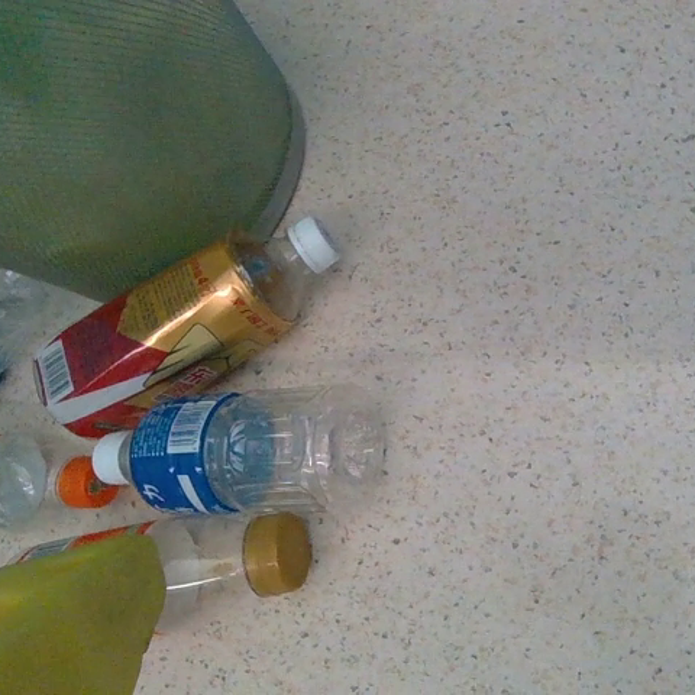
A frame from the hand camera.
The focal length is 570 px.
Query: Taking leftward in the camera view as positive, is the sideways position of the blue-labelled bottle located at (293, 449) minus that of the gripper positive or negative?
Result: positive
Query: To get the blue-labelled bottle located at (293, 449) farther from the gripper, should someone slide it right or left in the camera image?
Result: left
